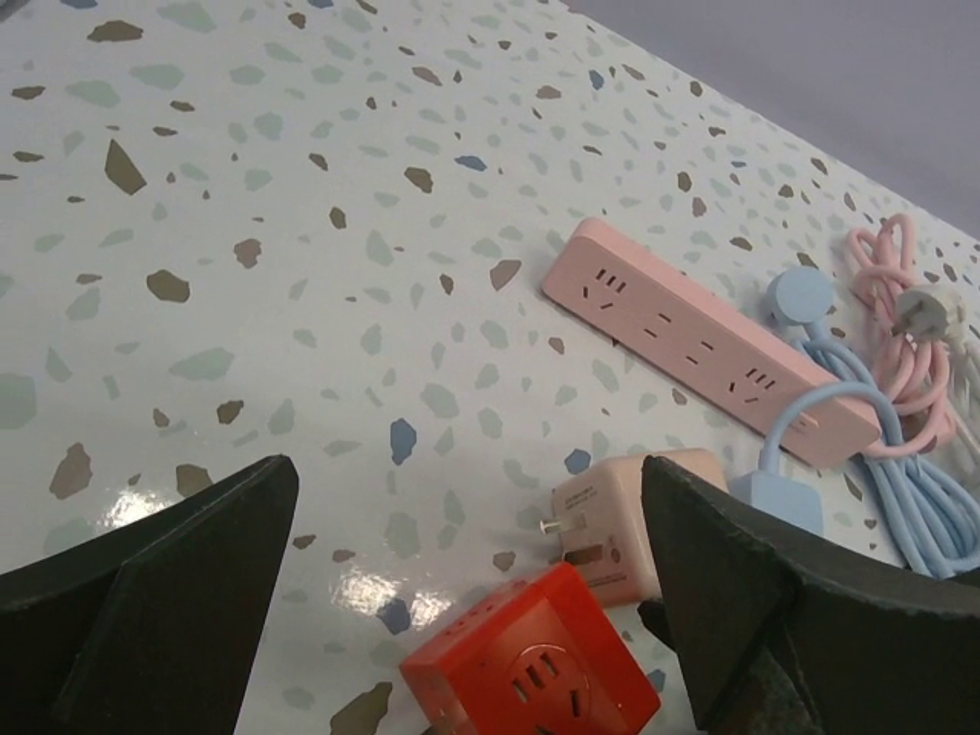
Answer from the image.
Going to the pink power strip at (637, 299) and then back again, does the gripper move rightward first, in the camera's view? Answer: yes
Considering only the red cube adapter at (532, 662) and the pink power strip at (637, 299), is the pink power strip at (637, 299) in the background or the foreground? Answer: the background
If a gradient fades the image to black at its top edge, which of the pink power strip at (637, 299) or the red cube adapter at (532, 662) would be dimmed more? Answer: the pink power strip
